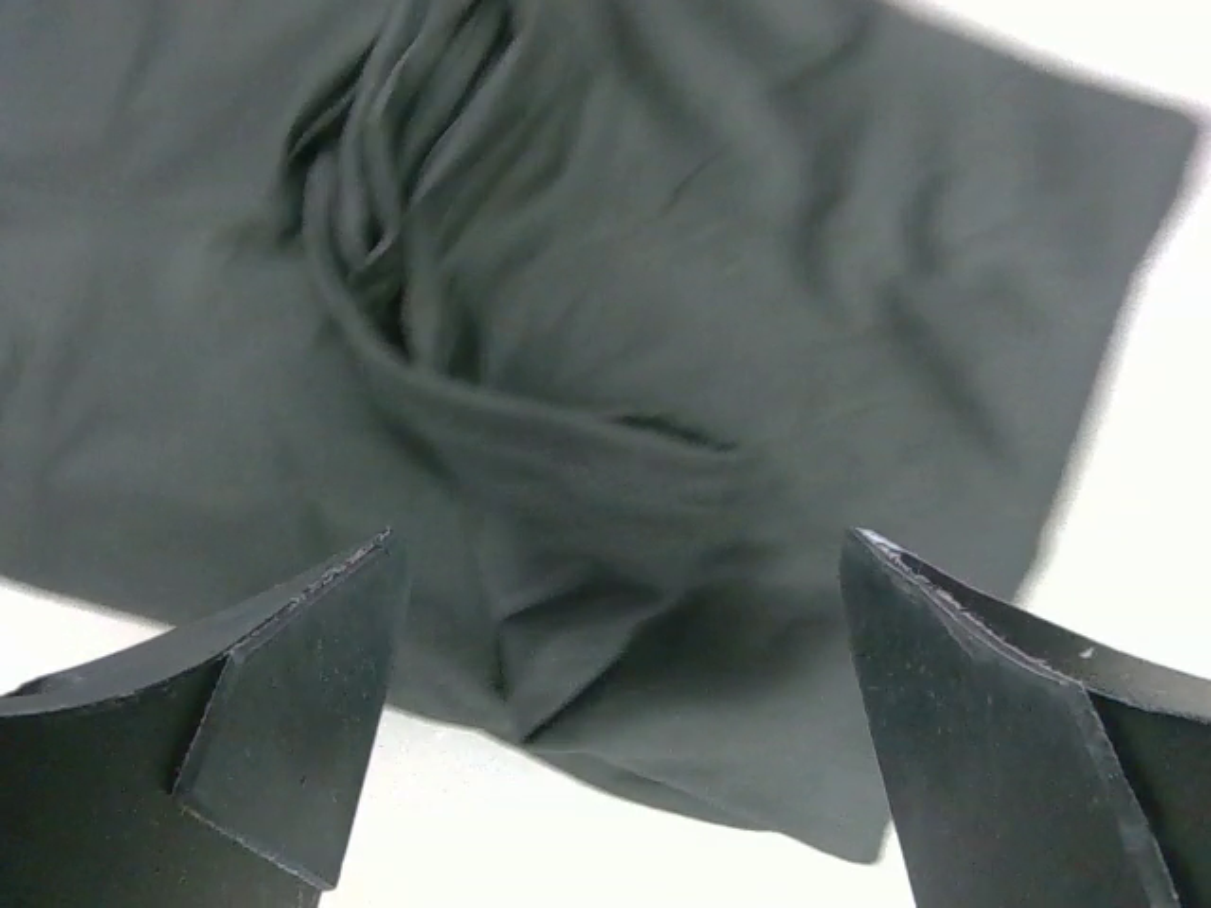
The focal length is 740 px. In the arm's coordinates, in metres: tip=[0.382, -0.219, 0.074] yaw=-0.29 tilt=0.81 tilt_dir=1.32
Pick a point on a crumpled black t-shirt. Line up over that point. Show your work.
Crumpled black t-shirt: at (719, 341)
Where the gripper would land: (627, 524)
Offset right in the picture ≈ 0.023 m
Offset up in the picture ≈ 0.045 m
Picture right, in the arm's axes = (cos(yaw), sin(yaw)) = (cos(-0.29), sin(-0.29)) = (0.958, -0.286)
Picture up, in the arm's axes = (-sin(yaw), cos(yaw)) = (0.286, 0.958)
Move = offset right × picture right + offset up × picture up = 0.023 × (0.958, -0.286) + 0.045 × (0.286, 0.958) = (0.035, 0.037) m
Target = tip + move = (0.382, -0.219) + (0.035, 0.037) = (0.417, -0.182) m
Length of the move = √(0.035² + 0.037²) = 0.051 m
Lined up before the move (within 0.02 m)? 0.051 ≥ 0.02, so no
